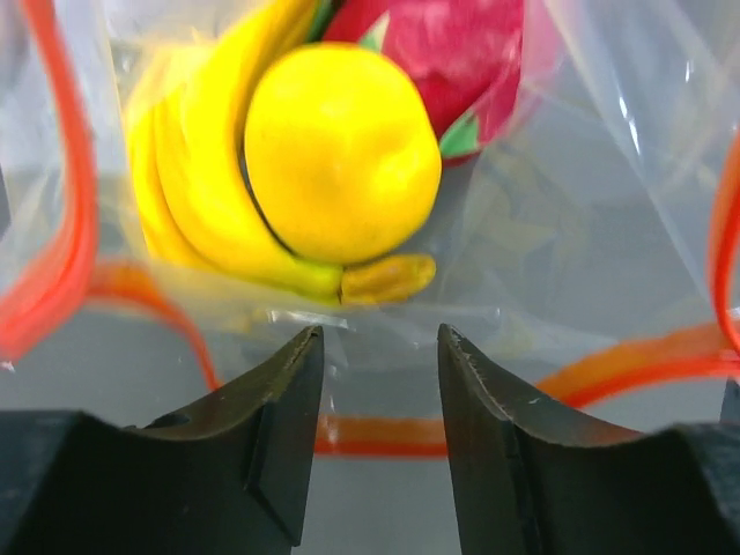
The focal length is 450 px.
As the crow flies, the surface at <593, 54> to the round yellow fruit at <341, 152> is 22.0cm.
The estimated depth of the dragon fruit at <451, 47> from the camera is 17.1cm.
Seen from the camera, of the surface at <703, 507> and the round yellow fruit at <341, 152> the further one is the round yellow fruit at <341, 152>.
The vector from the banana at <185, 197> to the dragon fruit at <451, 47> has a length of 11.6cm.
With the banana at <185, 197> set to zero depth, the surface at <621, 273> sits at 5.6cm.
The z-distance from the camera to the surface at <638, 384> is 20.4cm.
